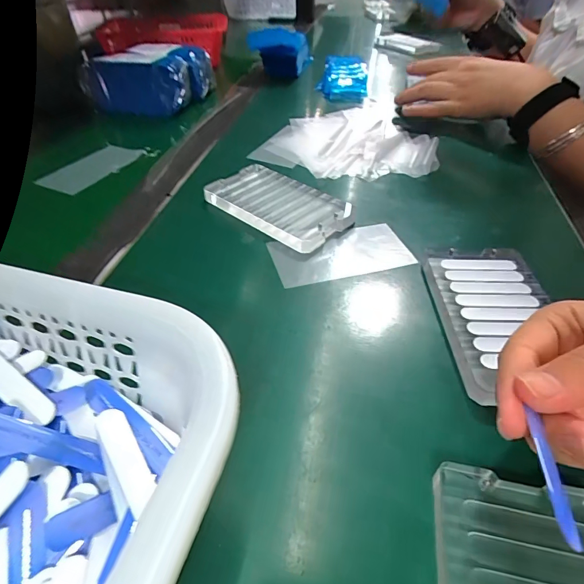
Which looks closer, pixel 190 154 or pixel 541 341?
pixel 541 341

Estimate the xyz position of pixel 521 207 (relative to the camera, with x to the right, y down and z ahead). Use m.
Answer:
(0.283, -0.105, 0.488)

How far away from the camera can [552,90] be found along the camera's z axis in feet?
1.324

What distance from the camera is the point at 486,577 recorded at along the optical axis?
0.146 metres

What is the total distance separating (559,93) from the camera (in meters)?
0.406

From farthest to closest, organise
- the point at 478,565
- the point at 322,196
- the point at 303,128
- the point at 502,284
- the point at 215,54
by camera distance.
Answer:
the point at 215,54 > the point at 303,128 > the point at 322,196 > the point at 502,284 > the point at 478,565

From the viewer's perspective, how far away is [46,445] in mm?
139

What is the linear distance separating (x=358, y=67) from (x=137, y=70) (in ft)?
1.007

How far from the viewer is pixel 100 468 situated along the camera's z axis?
0.476ft

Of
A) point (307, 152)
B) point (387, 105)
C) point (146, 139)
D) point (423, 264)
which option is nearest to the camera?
point (423, 264)

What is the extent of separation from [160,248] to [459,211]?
381 mm

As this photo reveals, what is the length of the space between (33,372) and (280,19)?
3.672ft

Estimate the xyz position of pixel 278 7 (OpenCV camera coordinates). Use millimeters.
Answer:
(-33, -705, 981)

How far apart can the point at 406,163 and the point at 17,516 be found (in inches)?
16.19

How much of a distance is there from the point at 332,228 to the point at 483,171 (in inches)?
9.62

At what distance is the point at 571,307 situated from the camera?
177 mm

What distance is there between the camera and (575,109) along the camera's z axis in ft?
1.350

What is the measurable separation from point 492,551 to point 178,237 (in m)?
0.274

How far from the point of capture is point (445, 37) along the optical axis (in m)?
0.751

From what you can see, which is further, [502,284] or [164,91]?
[164,91]

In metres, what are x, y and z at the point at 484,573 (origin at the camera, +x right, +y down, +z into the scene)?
(0.071, 0.104, 0.146)

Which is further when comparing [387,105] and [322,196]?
[387,105]

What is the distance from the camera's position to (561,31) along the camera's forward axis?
51.1 cm
